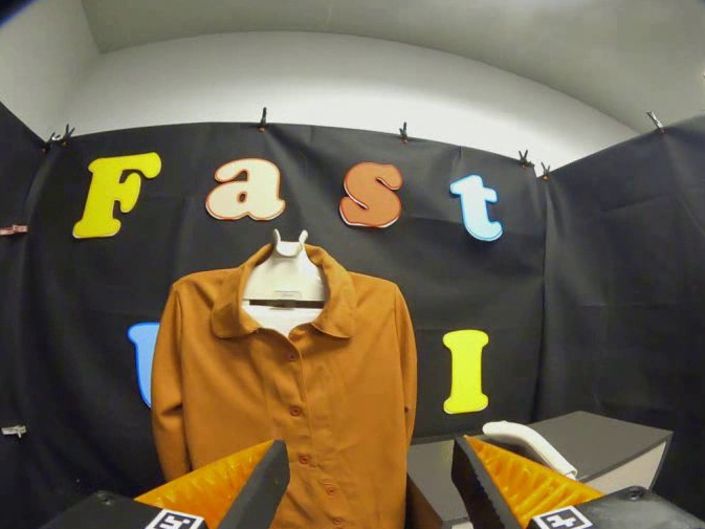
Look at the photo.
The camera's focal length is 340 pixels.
What depth would a depth sensor at the camera report for the spot near (596, 443)? I need it in m.
0.445 m.

Distance between the spot near (530, 444) and the spot near (596, 443) please
I need it in m.
0.155 m.

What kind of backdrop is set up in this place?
Dark cloth with colorful letters on it

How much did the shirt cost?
I can't tell the shirt's price from a photo.

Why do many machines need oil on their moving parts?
Oil reduces friction, so the parts move smoothly and wear out more slowly.

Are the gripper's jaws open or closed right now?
Open

